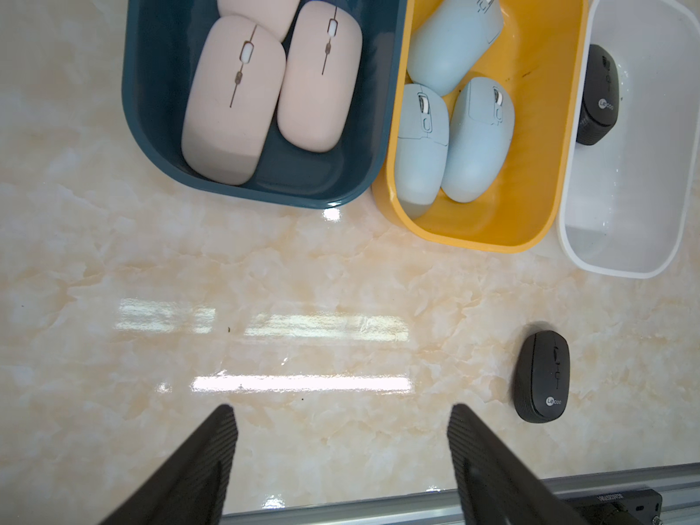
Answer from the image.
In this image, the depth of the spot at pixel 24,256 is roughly 20.9 centimeters.
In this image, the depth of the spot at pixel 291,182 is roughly 25.3 centimeters.
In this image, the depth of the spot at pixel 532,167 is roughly 27.9 centimeters.
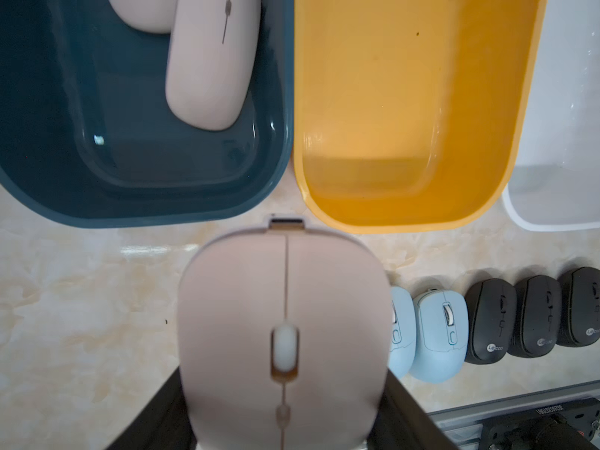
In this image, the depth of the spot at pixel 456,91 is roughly 22.0 centimeters.
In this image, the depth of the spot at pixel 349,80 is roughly 20.8 centimeters.
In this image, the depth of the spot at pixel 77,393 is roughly 22.2 centimeters.
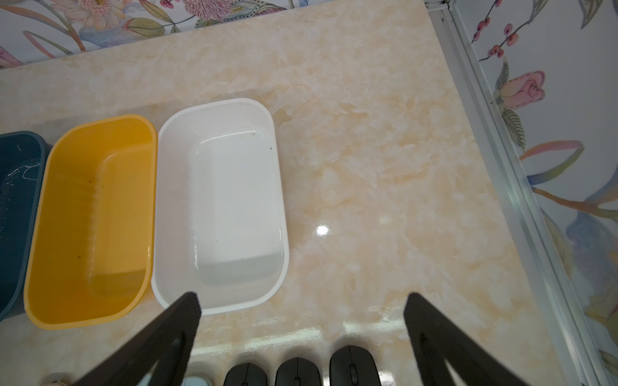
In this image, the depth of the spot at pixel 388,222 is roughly 30.4 centimeters.
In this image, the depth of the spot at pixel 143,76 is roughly 40.7 centimeters.
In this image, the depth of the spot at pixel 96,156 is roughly 34.7 centimeters.
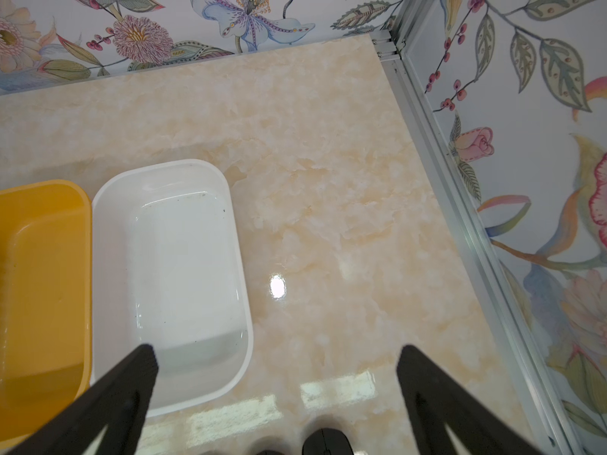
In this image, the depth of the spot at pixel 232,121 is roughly 39.5 centimeters.
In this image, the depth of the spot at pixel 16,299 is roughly 28.8 centimeters.
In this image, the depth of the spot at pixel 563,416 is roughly 38.2 centimeters.
